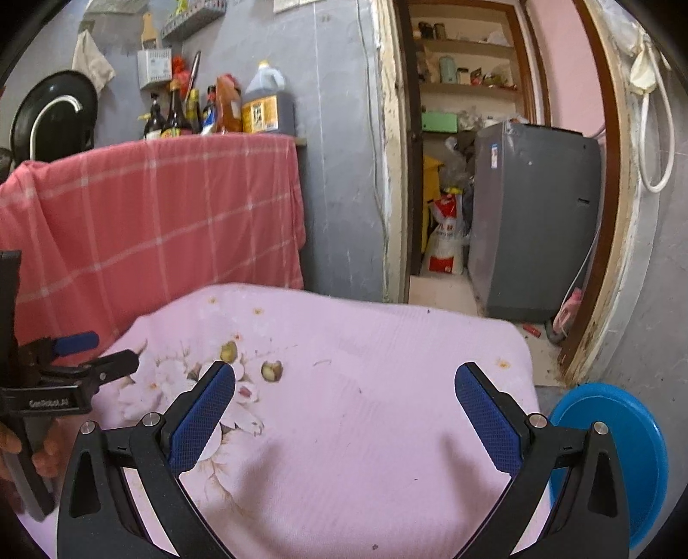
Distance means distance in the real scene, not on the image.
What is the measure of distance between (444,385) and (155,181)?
15.77 inches

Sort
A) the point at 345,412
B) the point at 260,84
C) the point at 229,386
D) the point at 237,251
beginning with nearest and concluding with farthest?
the point at 229,386, the point at 345,412, the point at 237,251, the point at 260,84

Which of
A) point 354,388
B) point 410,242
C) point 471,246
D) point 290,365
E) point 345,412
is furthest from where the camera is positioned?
point 471,246

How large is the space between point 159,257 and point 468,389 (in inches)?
15.26

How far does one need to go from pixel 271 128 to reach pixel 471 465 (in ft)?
2.313

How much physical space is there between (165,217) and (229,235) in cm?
14.2

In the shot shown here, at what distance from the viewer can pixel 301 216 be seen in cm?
64.3

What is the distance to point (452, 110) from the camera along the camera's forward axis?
1.406 meters

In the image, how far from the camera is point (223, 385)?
0.313ft

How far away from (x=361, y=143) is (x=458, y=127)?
1209 mm

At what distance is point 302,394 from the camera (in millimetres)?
191

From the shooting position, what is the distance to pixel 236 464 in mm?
123

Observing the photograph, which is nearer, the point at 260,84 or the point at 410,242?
the point at 260,84

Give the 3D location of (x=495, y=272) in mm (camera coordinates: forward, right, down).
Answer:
(938, 623, -59)

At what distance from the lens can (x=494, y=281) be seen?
3.129 feet

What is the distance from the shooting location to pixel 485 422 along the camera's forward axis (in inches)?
2.96

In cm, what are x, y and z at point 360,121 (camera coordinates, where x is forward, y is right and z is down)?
(55.4, 4.8, -40.6)

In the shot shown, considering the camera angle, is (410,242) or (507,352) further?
(410,242)

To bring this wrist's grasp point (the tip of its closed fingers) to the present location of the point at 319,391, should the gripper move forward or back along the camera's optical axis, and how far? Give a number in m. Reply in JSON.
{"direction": "forward", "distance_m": 0.063}

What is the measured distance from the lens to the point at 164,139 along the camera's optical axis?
0.857 ft

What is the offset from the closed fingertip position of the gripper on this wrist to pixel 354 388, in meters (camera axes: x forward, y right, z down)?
(0.062, 0.009, 0.041)

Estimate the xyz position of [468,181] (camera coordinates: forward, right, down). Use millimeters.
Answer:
(1314, 737, -611)

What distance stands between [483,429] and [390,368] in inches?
5.28

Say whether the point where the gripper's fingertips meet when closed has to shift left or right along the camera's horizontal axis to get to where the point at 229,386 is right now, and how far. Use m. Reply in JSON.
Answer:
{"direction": "left", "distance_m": 0.049}

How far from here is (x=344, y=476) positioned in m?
0.124

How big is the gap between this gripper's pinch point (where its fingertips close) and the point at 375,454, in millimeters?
68

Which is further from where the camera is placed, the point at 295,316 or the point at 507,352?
the point at 295,316
